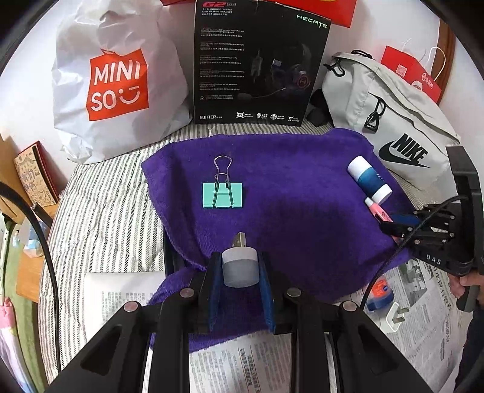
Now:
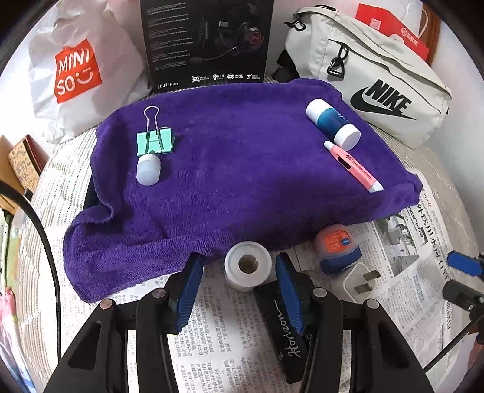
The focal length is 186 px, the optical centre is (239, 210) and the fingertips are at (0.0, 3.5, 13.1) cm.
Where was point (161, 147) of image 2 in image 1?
[230, 201]
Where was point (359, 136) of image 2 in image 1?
[391, 194]
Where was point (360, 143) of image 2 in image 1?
[389, 197]
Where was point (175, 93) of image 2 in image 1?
[232, 136]
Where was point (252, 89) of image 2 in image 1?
[303, 140]
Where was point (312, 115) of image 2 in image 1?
[354, 172]
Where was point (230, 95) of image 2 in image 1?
[284, 144]
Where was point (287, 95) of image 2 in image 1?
[331, 148]
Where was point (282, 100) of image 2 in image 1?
[326, 152]
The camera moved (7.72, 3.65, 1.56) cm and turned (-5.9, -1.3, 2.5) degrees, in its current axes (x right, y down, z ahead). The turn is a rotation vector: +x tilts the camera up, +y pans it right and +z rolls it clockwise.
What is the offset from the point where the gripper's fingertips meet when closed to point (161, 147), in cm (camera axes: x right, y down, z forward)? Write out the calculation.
Match in image 1: (230, 201)
Lens distortion: too large to triangulate
Estimated depth ≈ 17.7 cm
Right of the camera ≈ -8.3 cm
Down from the camera ≈ -6.6 cm
Offset = (right, down, depth) - fingertips = (-8.3, -6.6, 17.7) - (0.0, 3.5, 13.1) = (-8.3, -10.1, 4.6) cm
If I closed now, would that point be between the fingertips? no
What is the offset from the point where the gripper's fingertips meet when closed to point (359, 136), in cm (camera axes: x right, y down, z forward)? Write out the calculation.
Match in image 1: (391, 194)
Lens distortion: too large to triangulate
Estimated depth ≈ 18.3 cm
Right of the camera ≈ 15.0 cm
Down from the camera ≈ -9.1 cm
Offset = (right, down, depth) - fingertips = (15.0, -9.1, 18.3) - (0.0, 3.5, 13.1) = (15.0, -12.6, 5.2) cm
If I closed now, would that point be between the fingertips? no
